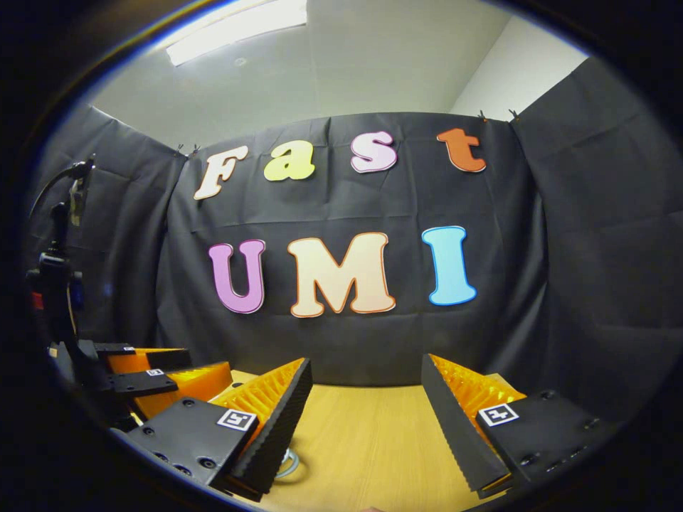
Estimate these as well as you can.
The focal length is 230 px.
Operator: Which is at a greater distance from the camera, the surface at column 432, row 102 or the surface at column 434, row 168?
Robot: surface at column 432, row 102
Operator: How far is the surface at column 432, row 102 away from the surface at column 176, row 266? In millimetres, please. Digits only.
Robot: 2889
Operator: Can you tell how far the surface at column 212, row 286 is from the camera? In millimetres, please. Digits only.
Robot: 845
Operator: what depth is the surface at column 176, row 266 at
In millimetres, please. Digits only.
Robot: 881
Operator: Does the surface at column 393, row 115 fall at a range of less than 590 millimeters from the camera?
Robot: no
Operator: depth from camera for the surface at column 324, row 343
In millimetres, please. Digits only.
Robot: 750
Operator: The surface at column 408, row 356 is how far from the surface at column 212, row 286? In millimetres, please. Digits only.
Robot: 829
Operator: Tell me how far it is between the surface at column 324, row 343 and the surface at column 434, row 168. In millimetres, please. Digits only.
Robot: 882
